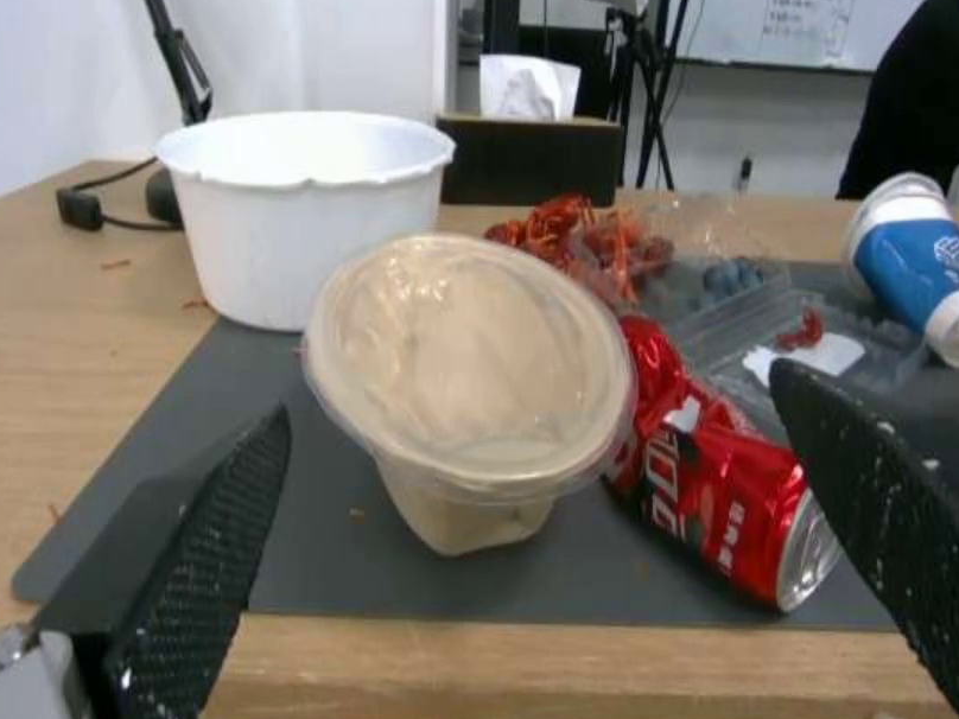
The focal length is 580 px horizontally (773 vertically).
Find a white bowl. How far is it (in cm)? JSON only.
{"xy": [306, 203], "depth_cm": 37.2}
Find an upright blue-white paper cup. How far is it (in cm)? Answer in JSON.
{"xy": [931, 273], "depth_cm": 44.6}
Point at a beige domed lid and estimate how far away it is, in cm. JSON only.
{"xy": [467, 379], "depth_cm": 28.9}
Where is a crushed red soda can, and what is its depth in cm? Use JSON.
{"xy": [728, 488], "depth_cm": 23.6}
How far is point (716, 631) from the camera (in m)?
0.230
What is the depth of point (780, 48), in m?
2.485
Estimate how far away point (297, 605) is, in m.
0.234
